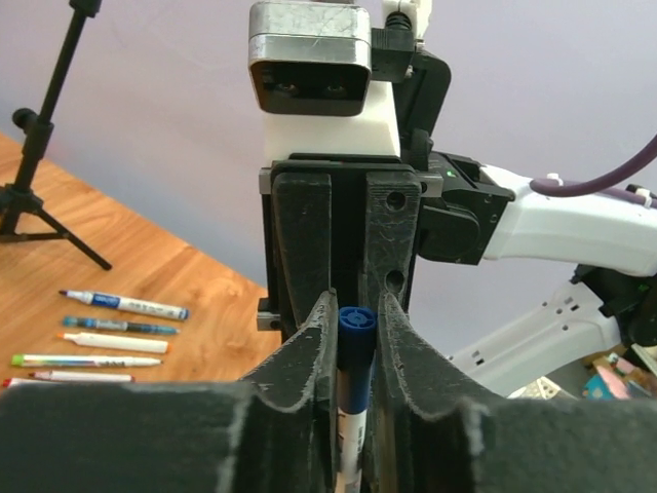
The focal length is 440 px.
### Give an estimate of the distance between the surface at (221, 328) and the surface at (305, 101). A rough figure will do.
471 millimetres

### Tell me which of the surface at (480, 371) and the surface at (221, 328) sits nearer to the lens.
The surface at (480, 371)

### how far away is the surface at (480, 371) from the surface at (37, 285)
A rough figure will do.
471 millimetres

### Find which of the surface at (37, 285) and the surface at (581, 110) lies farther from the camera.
The surface at (581, 110)

